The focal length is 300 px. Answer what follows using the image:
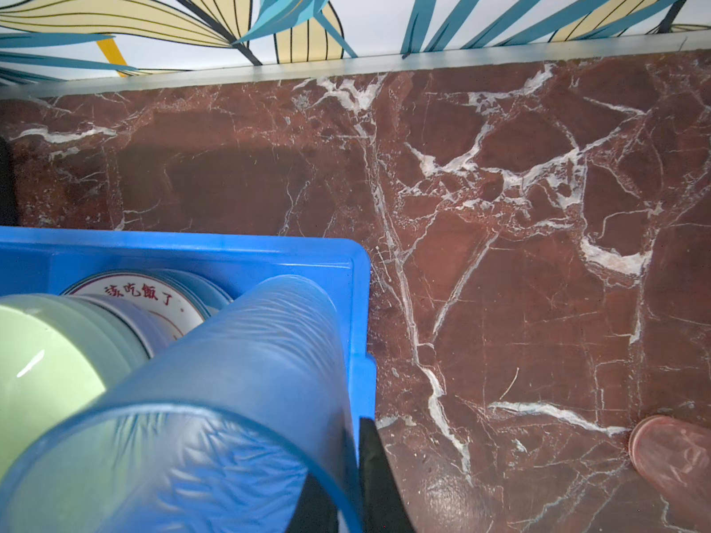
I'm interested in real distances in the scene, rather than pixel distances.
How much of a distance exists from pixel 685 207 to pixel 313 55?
407 mm

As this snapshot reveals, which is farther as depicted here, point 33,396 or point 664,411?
point 664,411

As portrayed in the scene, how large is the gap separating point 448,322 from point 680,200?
0.251 meters

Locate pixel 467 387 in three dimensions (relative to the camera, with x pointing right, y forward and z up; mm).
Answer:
(110, 304, -112)

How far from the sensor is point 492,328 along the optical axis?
304mm

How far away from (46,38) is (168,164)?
16.2 cm

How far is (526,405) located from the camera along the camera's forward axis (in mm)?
301

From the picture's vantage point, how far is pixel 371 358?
0.701ft

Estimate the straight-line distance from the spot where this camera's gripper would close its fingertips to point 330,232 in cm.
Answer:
23.6

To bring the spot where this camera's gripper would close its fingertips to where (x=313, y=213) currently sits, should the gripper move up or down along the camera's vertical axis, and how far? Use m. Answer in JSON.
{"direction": "up", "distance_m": 0.101}

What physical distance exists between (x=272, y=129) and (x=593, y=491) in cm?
46.4

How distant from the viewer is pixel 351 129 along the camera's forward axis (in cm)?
31.8

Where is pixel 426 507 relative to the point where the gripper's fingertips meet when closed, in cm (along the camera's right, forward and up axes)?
(7.3, 20.6, -17.3)

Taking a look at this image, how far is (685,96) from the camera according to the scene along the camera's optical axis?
0.998ft

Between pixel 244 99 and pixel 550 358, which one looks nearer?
pixel 550 358

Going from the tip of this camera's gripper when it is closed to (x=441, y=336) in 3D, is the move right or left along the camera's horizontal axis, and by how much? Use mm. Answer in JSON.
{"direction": "right", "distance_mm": 90}

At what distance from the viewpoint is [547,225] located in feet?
1.002

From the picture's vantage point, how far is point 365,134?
31.7 cm

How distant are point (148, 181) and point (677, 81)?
558 mm

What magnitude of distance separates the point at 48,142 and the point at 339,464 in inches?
18.58

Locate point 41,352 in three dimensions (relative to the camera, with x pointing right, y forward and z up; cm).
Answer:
(-24.7, 23.1, -6.3)

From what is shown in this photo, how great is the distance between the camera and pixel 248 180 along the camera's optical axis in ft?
1.054

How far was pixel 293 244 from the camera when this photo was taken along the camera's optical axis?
0.215 m

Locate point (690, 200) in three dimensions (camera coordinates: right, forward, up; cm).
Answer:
(32.5, 30.0, 6.1)
